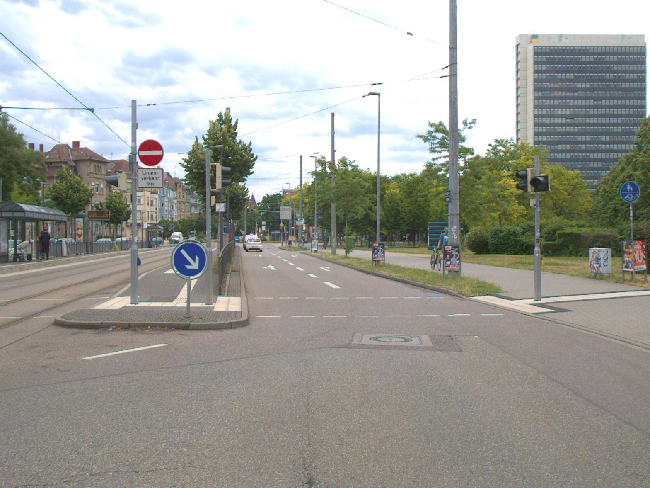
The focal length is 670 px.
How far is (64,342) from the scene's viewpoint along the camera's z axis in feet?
31.7

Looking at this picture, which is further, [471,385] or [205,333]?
[205,333]

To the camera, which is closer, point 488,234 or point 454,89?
point 454,89

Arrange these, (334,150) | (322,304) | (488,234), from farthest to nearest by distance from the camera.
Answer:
(334,150) > (488,234) > (322,304)

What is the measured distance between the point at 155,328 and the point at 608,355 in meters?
7.06

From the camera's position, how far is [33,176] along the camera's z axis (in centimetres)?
6107

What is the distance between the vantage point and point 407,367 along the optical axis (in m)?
8.21

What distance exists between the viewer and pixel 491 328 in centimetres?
1185

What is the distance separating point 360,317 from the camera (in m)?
13.6

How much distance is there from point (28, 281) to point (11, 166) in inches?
1180

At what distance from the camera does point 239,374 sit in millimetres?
7677

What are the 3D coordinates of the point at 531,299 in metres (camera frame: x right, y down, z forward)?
(5.18, 1.32, 16.77)

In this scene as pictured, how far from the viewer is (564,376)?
25.6 feet

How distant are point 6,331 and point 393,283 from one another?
48.4 ft

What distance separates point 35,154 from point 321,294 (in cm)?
5055

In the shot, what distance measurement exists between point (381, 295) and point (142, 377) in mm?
11426

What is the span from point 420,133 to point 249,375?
3773 cm

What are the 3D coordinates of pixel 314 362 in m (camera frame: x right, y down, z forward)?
(-0.13, 1.45, 8.59)

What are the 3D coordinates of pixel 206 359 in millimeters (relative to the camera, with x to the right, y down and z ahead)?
(-1526, 1408, 8583)

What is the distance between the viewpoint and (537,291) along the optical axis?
16705mm

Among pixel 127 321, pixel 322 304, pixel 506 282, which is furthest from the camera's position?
pixel 506 282

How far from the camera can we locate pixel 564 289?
18.3 metres

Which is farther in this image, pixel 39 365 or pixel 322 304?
pixel 322 304
